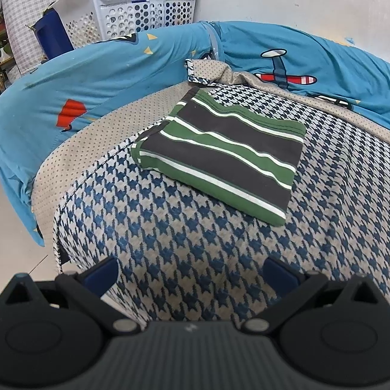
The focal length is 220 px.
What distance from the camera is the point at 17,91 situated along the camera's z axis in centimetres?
22.2

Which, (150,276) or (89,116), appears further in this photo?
(89,116)

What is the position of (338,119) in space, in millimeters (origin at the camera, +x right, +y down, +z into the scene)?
(314, -169, 400)

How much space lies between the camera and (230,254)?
0.704 feet

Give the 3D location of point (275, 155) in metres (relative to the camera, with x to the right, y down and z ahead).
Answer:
(0.103, -0.052, 0.274)

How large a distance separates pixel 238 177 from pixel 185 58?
13.71 inches

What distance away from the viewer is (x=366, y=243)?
218 millimetres

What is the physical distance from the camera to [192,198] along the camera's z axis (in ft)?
0.838

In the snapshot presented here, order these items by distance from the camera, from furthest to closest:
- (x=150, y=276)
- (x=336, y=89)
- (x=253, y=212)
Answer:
(x=336, y=89)
(x=253, y=212)
(x=150, y=276)

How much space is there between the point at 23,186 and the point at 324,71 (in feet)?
2.153

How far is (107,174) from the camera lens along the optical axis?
0.287 meters

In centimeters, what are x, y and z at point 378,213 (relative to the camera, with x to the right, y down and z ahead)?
(26.6, 2.2, 24.4)

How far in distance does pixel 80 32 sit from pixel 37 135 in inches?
8.00

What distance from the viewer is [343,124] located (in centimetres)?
38.7

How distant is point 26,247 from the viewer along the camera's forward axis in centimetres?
62.8

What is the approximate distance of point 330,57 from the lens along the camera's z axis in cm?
38.4

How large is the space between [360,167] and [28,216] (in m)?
0.594

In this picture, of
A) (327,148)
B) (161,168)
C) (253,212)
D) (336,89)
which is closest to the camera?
(253,212)

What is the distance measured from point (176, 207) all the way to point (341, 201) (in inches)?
8.40

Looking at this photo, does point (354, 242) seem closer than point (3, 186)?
Yes

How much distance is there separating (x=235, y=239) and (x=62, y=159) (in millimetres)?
271

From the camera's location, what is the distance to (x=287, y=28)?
0.409m

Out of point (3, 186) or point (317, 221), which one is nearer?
point (317, 221)
